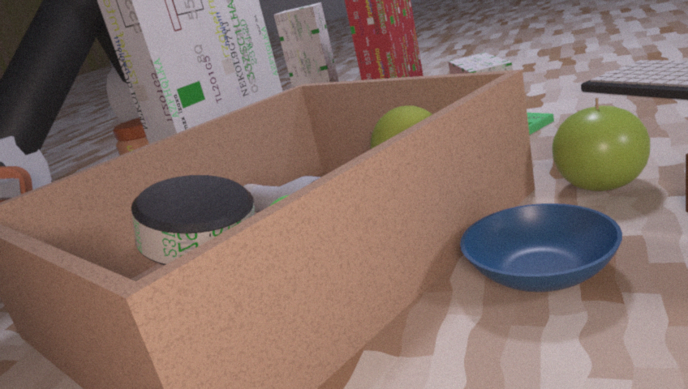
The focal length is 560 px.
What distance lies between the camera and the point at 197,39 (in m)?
0.627

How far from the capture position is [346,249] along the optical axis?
0.356 meters

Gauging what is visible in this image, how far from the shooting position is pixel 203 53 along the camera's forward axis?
634 millimetres

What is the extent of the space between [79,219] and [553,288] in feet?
1.358

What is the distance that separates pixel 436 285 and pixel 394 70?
44.9 cm

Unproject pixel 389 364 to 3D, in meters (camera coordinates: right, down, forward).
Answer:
(0.029, 0.109, 0.355)

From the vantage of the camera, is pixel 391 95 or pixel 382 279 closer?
pixel 382 279

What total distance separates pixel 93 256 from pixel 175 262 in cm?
29.6

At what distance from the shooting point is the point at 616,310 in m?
0.354

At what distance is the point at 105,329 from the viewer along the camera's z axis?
29.6 cm

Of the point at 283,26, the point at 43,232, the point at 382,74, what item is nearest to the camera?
the point at 43,232

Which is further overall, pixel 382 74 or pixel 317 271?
pixel 382 74

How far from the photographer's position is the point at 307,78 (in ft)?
3.047

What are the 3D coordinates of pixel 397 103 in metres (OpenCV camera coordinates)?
(0.059, -0.100, 0.607)

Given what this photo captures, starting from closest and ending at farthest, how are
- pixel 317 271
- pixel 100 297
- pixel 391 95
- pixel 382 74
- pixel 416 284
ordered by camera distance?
1. pixel 100 297
2. pixel 317 271
3. pixel 416 284
4. pixel 391 95
5. pixel 382 74

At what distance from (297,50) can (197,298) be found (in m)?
0.697

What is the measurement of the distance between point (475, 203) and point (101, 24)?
2.154 ft

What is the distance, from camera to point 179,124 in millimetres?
607

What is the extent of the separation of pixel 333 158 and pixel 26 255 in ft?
1.370

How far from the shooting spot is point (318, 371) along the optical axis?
0.348 metres

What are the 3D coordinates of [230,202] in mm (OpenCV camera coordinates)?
(-81, 5, 394)

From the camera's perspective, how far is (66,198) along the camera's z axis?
1.660 feet

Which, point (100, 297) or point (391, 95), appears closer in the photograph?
point (100, 297)
